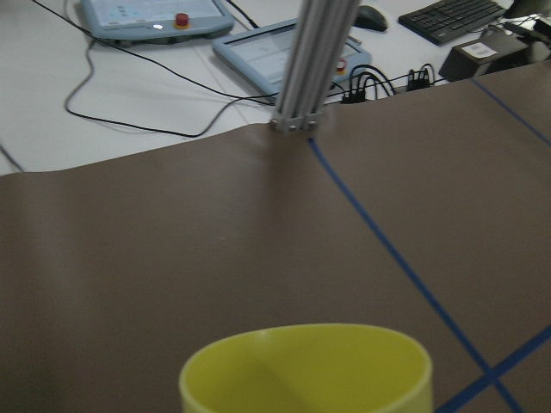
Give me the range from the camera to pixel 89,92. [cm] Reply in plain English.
Pixel 89,92 has a depth from the camera of 64.8 cm.
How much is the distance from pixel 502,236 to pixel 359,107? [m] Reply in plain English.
Between pixel 502,236 and pixel 359,107, the distance is 0.273 m.
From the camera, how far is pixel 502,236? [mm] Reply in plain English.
In this image, the depth of pixel 502,236 is roughly 500 mm.
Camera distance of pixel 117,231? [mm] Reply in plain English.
The z-distance from the camera to pixel 117,231 is 404 mm.
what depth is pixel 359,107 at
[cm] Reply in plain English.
From the lens, pixel 359,107 is about 62.0 cm away.
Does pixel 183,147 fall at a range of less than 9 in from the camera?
nope
